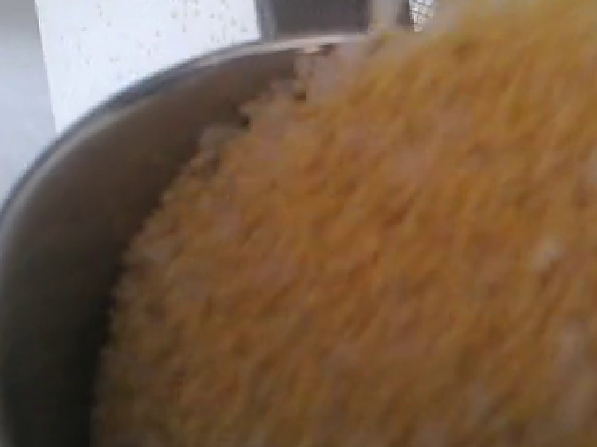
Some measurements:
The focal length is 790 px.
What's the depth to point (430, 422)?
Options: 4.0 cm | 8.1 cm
8.1 cm
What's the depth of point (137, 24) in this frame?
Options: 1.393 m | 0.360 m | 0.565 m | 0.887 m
0.360 m
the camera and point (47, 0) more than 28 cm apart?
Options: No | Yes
Yes
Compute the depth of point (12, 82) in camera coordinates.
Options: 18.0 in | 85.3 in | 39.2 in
18.0 in
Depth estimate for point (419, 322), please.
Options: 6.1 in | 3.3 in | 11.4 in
3.3 in
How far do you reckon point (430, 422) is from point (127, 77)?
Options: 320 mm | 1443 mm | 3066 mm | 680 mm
320 mm
